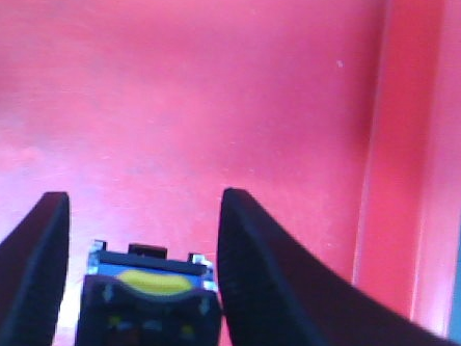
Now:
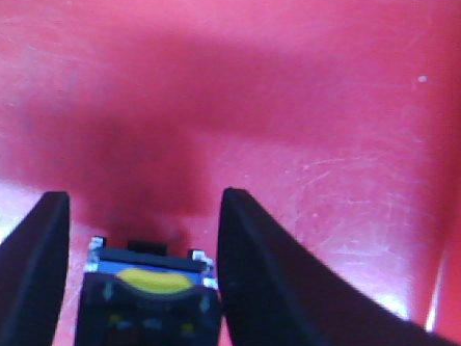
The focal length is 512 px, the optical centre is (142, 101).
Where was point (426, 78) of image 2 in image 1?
[341, 64]
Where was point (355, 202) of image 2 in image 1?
[306, 146]
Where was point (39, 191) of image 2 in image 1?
[104, 147]
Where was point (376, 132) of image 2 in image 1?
[316, 101]
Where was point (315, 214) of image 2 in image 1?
[280, 155]
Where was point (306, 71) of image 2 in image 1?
[268, 64]
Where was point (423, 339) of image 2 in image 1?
on the gripper
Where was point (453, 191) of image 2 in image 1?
[369, 136]
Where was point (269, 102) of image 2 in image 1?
[246, 85]
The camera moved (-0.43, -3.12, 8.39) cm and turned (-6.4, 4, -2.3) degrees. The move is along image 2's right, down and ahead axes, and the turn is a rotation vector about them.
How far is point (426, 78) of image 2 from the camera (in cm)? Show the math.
In image 1: (341, 64)
Lens distortion: small
With the camera's turn undone = (341, 64) rotated by (6.4, -4, 2.3) degrees = (306, 15)
Disparity in x = 306 - 426 = -120 px
Pixels from centre = 306 - 142 = 164 px
Depth = (focal length * move right - pixels from centre * move ahead) / disparity = (512 * (-0.43) - 164 * 8.39) / (-120) = (-220.16 - 1375.96) / (-120) = -1596.12 / (-120) = 13.3 cm
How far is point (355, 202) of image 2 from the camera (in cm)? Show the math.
In image 1: (306, 146)
Lens distortion: small
With the camera's turn undone = (306, 146) rotated by (6.4, -4, 2.3) degrees = (266, 94)
Disparity in y = 94 - 202 = -108 px
Pixels from centre = 94 - 101 = -7 px
Depth = (focal length * move down - pixels from centre * move ahead) / disparity = (512 * (-3.12) - (-7) * 8.39) / (-108) = (-1597.44 - (-58.73)) / (-108) = -1538.71 / (-108) = 14.2 cm
